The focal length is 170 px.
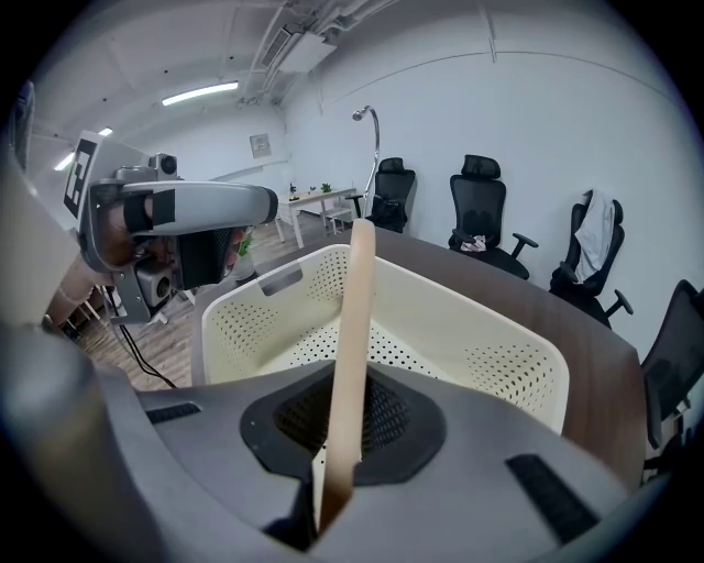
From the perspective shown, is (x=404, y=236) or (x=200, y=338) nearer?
(x=200, y=338)

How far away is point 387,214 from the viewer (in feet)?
5.68

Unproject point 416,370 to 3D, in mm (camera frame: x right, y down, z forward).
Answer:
(103, 145, 237)

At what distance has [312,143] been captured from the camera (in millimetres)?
2677

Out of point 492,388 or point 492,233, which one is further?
point 492,233

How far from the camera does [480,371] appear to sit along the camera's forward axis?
0.562ft

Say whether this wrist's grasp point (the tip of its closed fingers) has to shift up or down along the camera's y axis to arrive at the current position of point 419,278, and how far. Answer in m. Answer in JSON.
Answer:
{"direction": "up", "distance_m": 0.054}

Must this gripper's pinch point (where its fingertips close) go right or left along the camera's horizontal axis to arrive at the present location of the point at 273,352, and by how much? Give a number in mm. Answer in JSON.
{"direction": "left", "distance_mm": 138}

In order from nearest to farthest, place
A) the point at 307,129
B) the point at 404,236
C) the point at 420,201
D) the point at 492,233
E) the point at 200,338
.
the point at 200,338 < the point at 404,236 < the point at 492,233 < the point at 420,201 < the point at 307,129

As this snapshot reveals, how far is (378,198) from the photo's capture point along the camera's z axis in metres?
1.84

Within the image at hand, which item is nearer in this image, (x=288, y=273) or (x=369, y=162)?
(x=288, y=273)

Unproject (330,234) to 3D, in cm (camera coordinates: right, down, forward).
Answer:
(-36.3, -77.0, 279.9)

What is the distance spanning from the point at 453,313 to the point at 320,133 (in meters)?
3.52

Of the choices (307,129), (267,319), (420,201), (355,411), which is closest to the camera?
(355,411)

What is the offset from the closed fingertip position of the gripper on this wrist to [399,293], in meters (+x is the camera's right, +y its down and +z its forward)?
(0.079, -0.033, 0.135)

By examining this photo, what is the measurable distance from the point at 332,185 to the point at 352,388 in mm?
3253

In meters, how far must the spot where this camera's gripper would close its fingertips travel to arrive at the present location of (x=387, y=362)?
0.18

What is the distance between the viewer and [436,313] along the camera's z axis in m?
0.20

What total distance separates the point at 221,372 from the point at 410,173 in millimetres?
2044

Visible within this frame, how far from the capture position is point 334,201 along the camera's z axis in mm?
2826

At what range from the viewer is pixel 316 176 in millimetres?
3076

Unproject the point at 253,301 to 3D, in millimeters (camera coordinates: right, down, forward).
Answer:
(-152, 35, 235)

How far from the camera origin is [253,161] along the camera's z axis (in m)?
3.17

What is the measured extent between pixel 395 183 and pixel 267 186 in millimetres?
3576

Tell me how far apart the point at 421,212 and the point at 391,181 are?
0.51 metres

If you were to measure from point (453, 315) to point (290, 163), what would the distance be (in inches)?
195.95

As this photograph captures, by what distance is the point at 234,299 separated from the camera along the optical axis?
214mm
